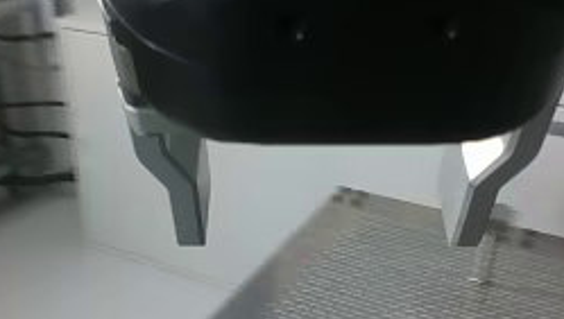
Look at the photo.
Could you estimate how far the spot at pixel (14, 143) is from the camera?
approx. 7.8 feet
Do you think the spot at pixel (227, 240) or the spot at pixel (69, 247) is closer to the camera?
the spot at pixel (227, 240)
Depth estimate for the spot at pixel (98, 107), please.
approx. 6.2 feet
how far away is the spot at pixel (14, 143) from the spot at pixel (118, 268)
approx. 2.2 feet
